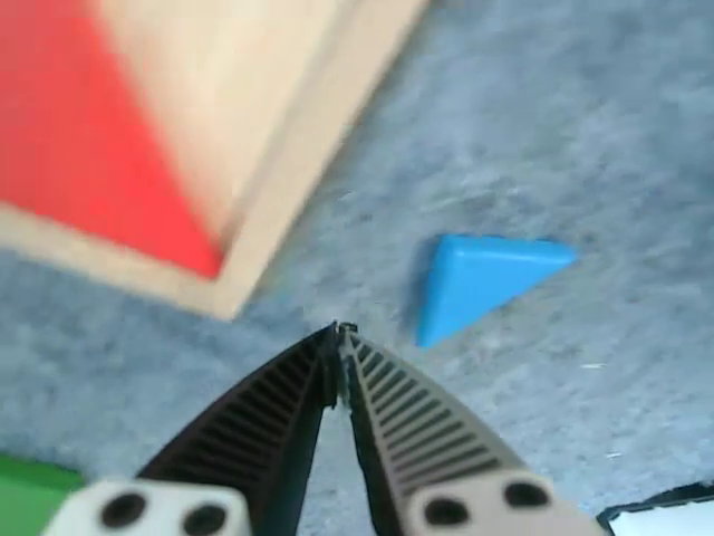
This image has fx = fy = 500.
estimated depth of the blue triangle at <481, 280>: 134 millimeters
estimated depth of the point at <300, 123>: 104 millimeters
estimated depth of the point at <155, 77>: 101 millimeters
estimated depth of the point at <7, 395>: 156 millimeters
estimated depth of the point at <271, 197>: 113 millimeters
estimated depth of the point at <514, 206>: 129 millimeters
